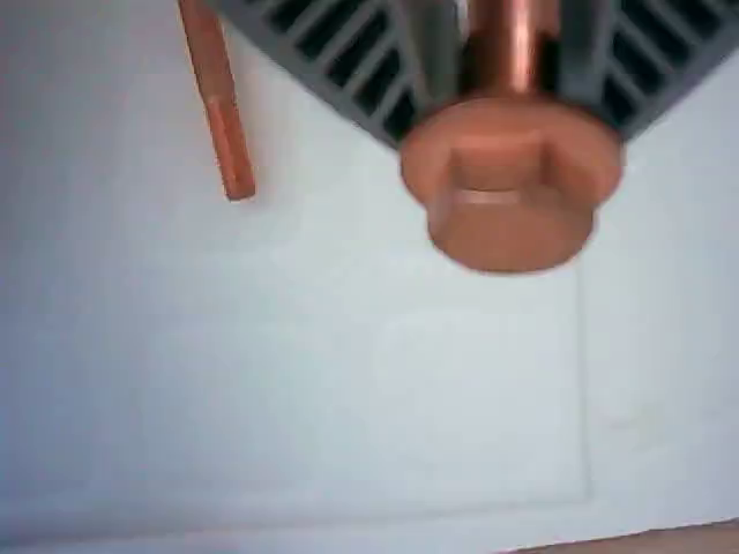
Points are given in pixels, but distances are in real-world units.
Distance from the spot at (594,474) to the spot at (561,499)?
About 2.3 cm apart.

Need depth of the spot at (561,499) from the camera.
Around 29.5 cm.

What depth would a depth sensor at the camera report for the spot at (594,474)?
It's about 29.7 cm away.

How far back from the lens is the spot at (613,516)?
It's roughly 29.4 cm from the lens.

